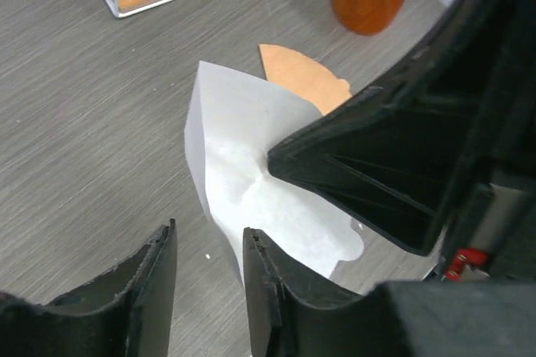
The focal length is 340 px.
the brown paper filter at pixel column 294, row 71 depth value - 17.4 inches
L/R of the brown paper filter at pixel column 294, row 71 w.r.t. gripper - Right
